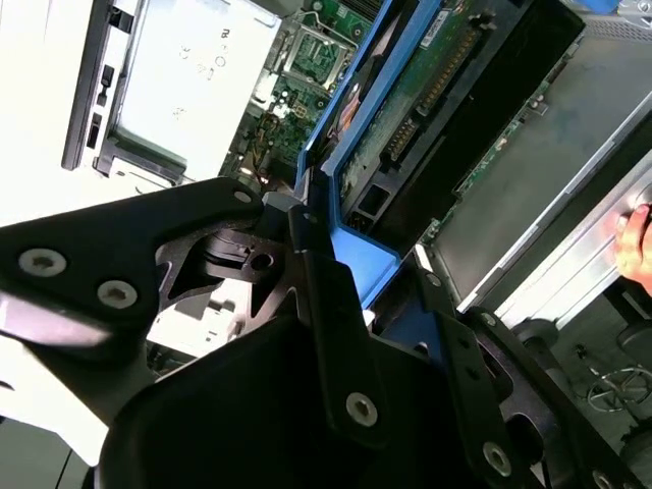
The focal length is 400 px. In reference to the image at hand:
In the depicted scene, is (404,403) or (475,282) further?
(475,282)

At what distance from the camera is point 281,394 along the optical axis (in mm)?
70

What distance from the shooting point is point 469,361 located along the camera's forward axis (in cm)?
9.2

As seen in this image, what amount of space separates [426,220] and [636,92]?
0.26 metres

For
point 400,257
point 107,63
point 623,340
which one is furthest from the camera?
point 623,340

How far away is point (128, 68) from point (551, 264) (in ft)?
1.76

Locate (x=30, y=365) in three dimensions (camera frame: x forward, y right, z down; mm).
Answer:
(64, -48, 20)

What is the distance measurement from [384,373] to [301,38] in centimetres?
34.7

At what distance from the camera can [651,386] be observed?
5.193ft

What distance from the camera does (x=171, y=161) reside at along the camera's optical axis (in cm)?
29.4

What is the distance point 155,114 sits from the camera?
27.7 cm

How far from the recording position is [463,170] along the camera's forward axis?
0.13m

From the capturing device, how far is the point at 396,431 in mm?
73

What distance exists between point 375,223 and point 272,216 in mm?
38

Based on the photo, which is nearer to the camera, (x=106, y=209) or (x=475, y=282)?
(x=106, y=209)

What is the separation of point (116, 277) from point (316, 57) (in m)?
0.37

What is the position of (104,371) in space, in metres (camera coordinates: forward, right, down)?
(0.066, -0.037, 0.021)

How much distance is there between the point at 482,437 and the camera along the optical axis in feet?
0.24

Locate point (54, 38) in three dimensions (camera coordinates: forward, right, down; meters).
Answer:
(0.242, -0.164, -0.124)

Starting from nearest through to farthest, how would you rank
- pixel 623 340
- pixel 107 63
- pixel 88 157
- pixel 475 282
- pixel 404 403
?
pixel 404 403 → pixel 107 63 → pixel 88 157 → pixel 475 282 → pixel 623 340

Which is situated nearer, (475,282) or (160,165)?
(160,165)

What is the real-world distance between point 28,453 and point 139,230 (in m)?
1.42

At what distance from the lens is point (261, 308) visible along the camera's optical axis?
0.11 meters
